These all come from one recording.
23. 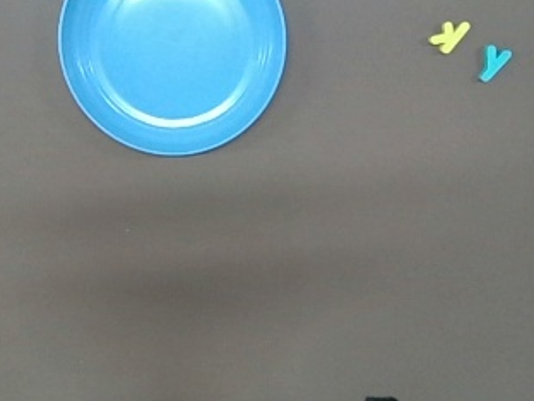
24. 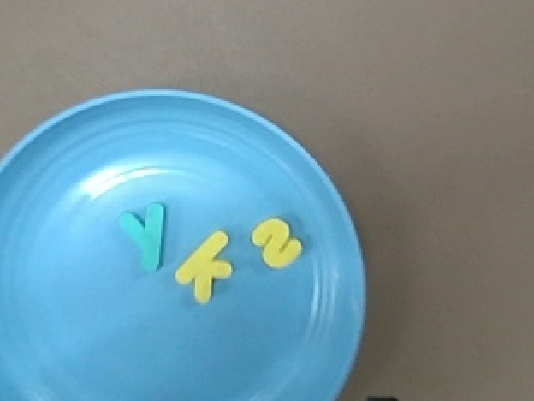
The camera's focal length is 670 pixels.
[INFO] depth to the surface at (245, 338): 34.1 cm
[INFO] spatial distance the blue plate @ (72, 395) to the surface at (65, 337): 3.0 cm
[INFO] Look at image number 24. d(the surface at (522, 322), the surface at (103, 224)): 22.3 cm
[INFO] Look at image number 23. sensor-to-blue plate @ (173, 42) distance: 57.9 cm
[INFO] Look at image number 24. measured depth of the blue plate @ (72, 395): 33.6 cm
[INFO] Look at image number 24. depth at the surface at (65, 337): 33.4 cm
